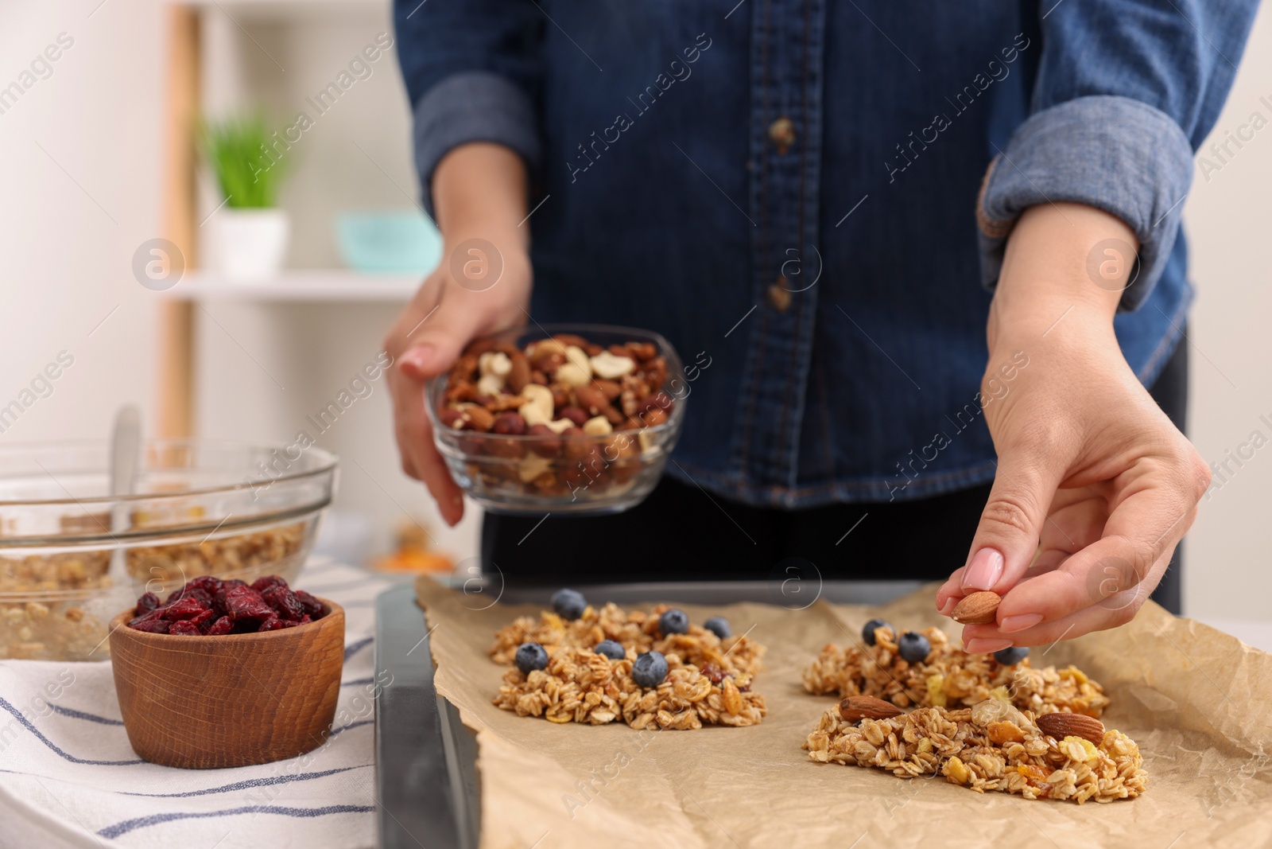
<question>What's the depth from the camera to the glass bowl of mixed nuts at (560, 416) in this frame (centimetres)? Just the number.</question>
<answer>84.8</answer>
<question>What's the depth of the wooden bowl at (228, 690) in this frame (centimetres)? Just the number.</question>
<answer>67.9</answer>
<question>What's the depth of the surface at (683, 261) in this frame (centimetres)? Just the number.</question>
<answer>97.3</answer>
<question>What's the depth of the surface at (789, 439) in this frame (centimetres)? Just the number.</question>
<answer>95.4</answer>
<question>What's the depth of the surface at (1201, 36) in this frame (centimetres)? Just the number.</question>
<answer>80.3</answer>
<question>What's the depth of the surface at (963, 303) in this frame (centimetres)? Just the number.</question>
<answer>93.6</answer>
